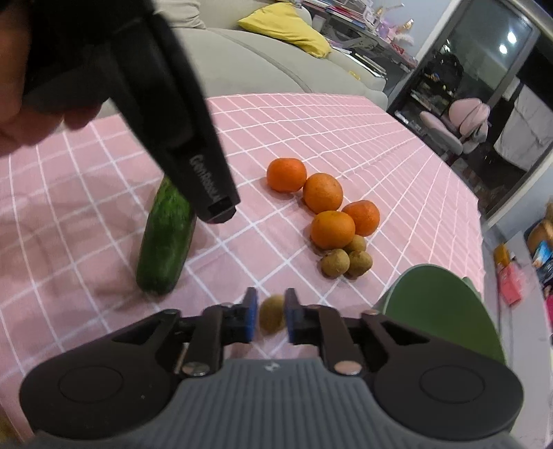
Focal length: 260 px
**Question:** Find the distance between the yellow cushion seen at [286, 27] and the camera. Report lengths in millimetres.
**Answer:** Maybe 957 millimetres.

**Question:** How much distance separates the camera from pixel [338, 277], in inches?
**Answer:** It's roughly 9.6 inches from the lens.

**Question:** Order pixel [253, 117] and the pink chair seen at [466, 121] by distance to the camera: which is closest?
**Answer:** Pixel [253, 117] sits closer.

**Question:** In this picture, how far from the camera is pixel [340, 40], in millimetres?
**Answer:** Maybe 1469 millimetres.

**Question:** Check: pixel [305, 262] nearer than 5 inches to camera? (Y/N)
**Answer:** N

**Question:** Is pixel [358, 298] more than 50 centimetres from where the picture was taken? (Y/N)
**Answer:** N

